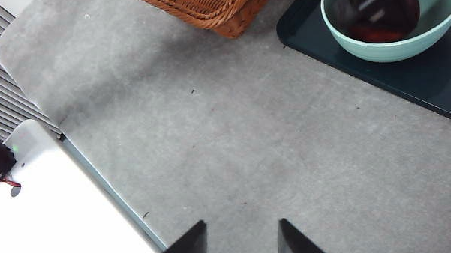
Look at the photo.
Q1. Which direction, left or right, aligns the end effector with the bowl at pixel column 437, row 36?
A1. Confirmed: right.

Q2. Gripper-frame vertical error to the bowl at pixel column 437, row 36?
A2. The gripper should go 5.9 cm up.

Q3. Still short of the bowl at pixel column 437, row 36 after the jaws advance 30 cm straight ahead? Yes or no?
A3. No

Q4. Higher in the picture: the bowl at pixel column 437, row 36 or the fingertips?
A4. The bowl at pixel column 437, row 36 is higher in the picture.

